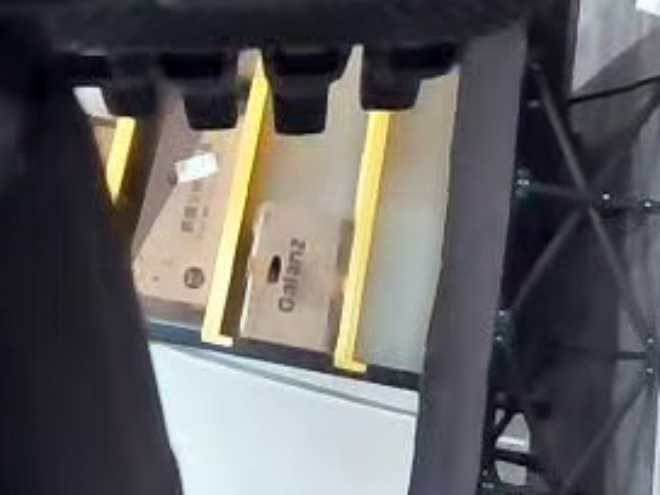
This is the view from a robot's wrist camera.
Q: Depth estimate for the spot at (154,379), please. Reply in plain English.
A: The depth is 76 mm.
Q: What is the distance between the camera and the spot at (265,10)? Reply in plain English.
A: I'd say 56 mm.
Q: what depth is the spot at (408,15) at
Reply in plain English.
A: The camera is 62 mm from the spot at (408,15).
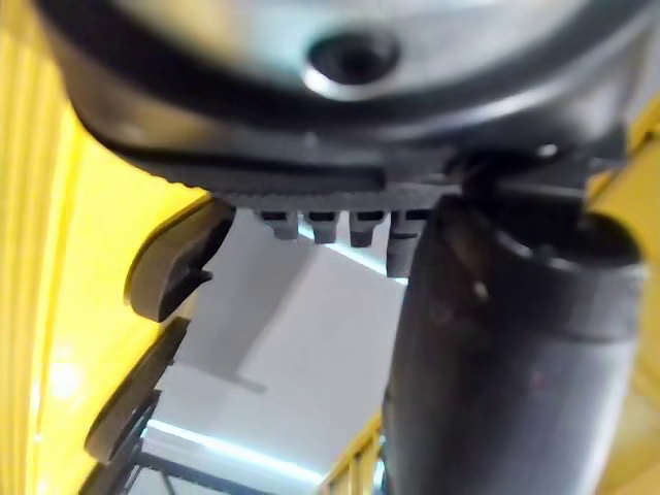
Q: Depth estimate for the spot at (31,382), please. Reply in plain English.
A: The depth is 291 mm.
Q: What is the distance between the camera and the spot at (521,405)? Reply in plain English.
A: I'd say 45 mm.
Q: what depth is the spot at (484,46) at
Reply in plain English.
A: The camera is 40 mm from the spot at (484,46).
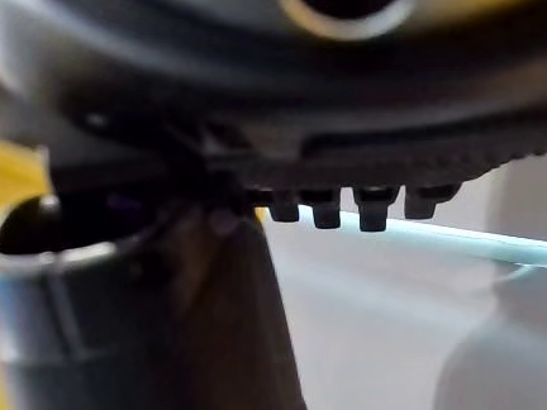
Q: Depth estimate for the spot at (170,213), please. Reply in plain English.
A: The depth is 60 mm.
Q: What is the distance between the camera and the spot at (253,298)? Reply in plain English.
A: I'd say 71 mm.
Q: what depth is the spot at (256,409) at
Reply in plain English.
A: The camera is 68 mm from the spot at (256,409).
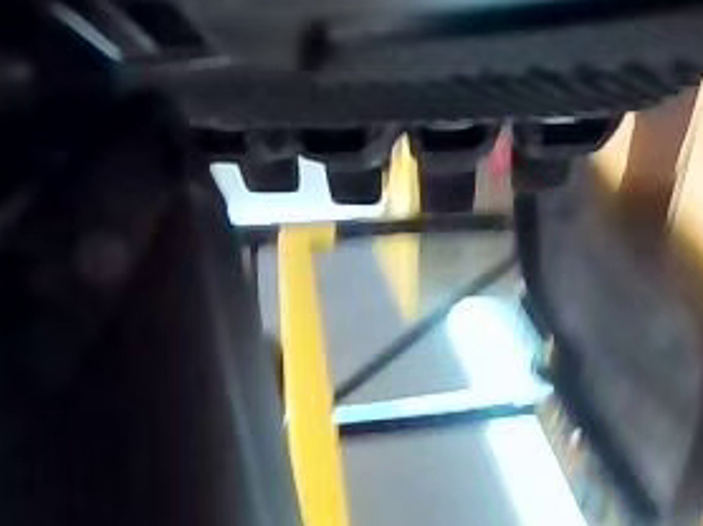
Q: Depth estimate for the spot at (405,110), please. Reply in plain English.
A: The depth is 72 mm.
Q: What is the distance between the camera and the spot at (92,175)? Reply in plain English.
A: I'd say 54 mm.
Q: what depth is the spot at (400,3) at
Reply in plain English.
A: The camera is 51 mm from the spot at (400,3).
